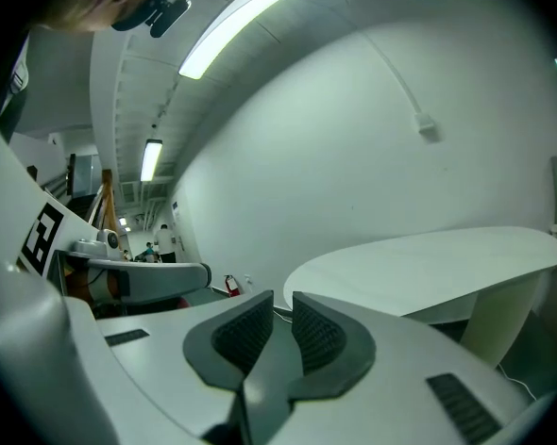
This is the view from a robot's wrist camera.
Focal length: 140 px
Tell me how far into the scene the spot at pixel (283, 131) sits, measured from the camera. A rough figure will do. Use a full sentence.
The spot at pixel (283, 131) appears at a camera distance of 94 centimetres.
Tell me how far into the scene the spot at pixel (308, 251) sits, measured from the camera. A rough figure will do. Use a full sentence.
The spot at pixel (308, 251) appears at a camera distance of 101 centimetres.
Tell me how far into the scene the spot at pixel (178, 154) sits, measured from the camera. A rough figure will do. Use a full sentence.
The spot at pixel (178, 154) appears at a camera distance of 209 centimetres.
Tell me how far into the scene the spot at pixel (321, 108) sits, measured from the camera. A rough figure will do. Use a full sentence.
The spot at pixel (321, 108) appears at a camera distance of 75 centimetres.
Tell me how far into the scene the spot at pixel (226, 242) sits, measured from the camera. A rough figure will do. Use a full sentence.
The spot at pixel (226, 242) appears at a camera distance of 163 centimetres.
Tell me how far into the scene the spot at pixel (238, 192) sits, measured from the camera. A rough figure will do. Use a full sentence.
The spot at pixel (238, 192) appears at a camera distance of 133 centimetres.
